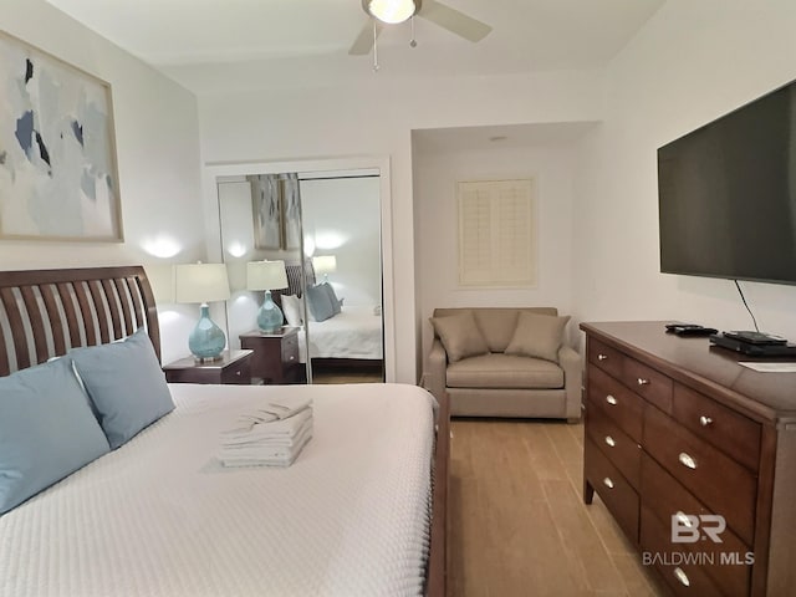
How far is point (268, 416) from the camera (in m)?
1.677
